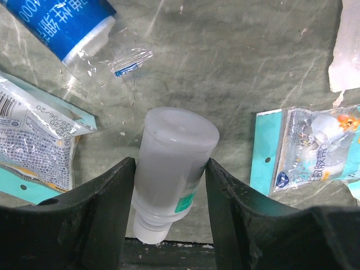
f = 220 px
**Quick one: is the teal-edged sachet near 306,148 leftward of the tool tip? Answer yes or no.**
No

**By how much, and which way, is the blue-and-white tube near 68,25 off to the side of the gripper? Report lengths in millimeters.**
Left: 50 mm

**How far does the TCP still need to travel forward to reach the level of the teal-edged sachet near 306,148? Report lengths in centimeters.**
1.8 cm

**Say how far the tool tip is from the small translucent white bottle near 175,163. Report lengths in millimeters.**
28 mm

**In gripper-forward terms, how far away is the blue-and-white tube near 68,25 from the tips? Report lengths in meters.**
0.016 m

